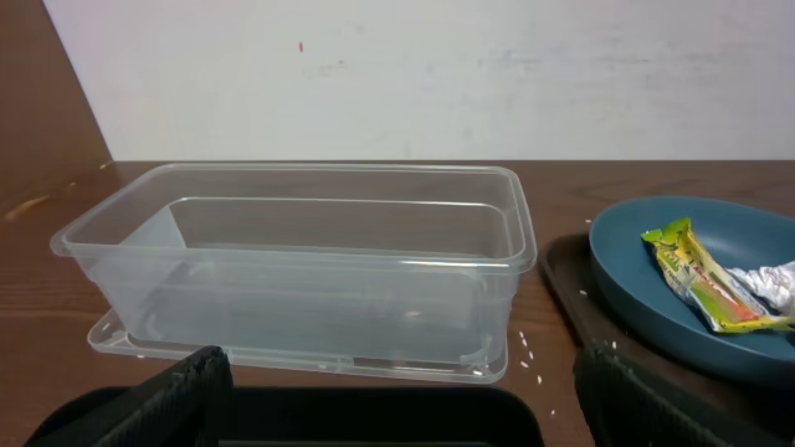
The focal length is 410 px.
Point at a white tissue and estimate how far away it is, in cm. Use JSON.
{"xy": [768, 281], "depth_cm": 32.1}
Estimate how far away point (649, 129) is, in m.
0.566
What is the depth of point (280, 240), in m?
0.404
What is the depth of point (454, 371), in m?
0.283
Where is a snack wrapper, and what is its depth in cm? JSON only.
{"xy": [702, 283], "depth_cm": 32.2}
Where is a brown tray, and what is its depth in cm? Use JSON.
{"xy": [752, 404], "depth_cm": 25.4}
